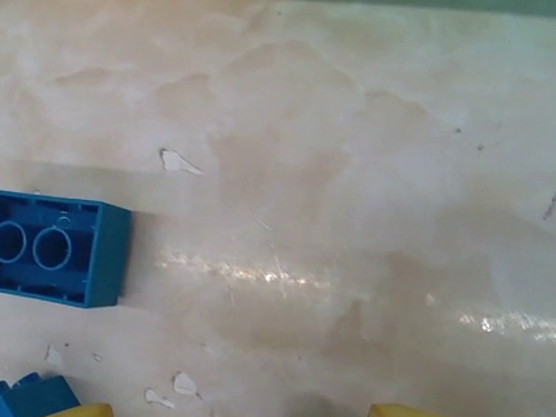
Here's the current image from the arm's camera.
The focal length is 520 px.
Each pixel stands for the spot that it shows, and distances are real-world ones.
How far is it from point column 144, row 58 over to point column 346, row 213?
Roughly 8.8 cm in a straight line.
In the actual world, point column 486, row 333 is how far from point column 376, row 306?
The distance is about 3.1 cm.
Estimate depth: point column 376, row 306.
Close to 15.3 cm.
